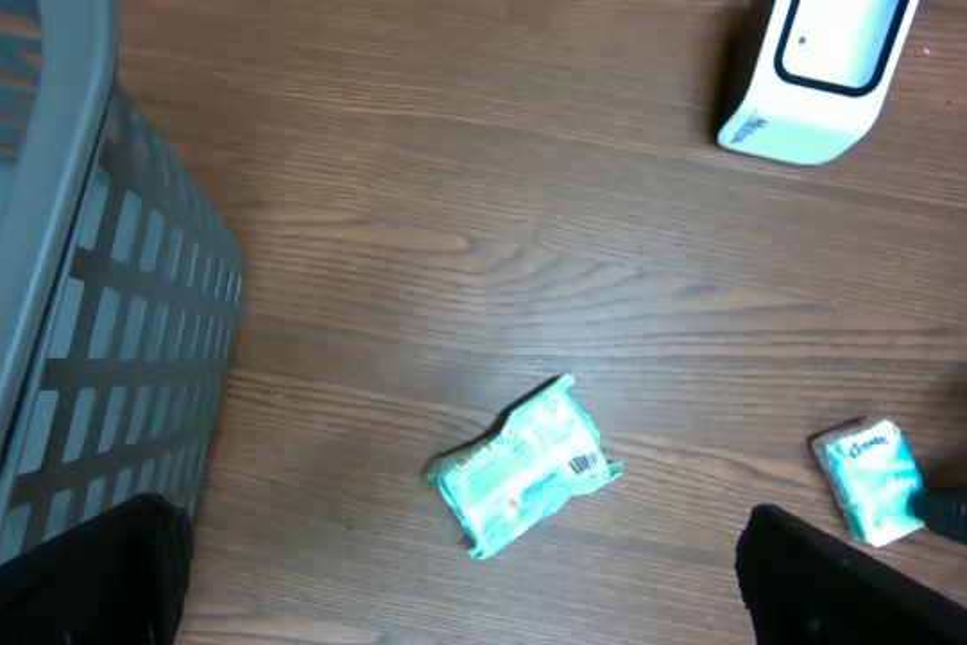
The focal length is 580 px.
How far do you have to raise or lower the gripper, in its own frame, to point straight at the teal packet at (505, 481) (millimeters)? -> down 188 mm
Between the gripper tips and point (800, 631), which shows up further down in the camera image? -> point (800, 631)
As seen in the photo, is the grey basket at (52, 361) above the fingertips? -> yes
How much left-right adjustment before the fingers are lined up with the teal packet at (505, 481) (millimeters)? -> right 30 mm
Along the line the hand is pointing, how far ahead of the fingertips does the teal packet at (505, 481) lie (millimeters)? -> approximately 228 mm
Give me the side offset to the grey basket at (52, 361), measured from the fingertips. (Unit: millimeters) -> left 123 mm
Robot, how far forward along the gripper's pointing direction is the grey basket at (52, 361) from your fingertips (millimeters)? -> approximately 81 mm
